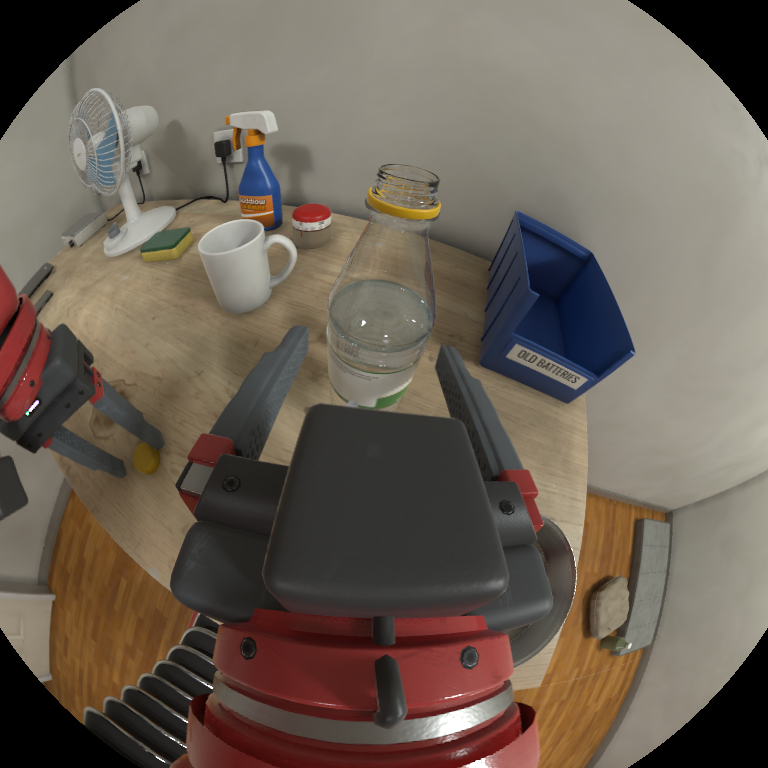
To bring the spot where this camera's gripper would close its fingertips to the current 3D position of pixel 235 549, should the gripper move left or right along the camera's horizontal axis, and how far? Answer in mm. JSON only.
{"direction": "left", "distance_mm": 22}

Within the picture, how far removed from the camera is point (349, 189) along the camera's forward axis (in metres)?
0.43

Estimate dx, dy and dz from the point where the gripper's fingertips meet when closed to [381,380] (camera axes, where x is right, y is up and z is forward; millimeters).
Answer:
(5, -21, -3)

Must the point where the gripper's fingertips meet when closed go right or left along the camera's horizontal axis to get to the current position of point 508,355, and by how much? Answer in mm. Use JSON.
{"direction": "right", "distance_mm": 142}

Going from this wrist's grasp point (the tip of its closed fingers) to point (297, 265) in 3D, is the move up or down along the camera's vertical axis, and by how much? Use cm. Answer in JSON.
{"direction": "up", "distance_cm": 15.2}

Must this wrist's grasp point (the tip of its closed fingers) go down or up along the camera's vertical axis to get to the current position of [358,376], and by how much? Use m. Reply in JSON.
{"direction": "down", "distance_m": 0.018}

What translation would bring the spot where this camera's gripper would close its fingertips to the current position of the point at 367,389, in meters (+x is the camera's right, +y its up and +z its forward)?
(-0.004, -0.026, 0.007)

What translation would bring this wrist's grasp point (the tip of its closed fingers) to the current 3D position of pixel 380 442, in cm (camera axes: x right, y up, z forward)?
(0.6, -3.2, -12.3)

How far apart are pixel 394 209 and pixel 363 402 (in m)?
0.13

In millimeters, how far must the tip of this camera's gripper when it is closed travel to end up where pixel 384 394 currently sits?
34

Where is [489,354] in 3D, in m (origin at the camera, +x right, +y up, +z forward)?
(0.119, 0.033, 0.292)

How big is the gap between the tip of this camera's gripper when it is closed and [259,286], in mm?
209

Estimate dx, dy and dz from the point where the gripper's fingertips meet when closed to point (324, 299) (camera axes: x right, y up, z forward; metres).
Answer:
(-0.070, 0.086, 0.168)

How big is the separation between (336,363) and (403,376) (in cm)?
4.2

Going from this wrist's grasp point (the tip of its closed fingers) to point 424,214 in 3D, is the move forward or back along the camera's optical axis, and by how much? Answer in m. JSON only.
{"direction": "back", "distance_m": 0.075}

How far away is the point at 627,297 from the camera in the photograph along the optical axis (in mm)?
380

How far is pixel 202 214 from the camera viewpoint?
1.444 feet

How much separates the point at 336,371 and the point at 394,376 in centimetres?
3.9

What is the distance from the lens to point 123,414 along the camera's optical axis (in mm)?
138

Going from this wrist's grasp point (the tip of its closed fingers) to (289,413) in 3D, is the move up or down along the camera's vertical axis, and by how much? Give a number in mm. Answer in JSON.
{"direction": "down", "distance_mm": 51}
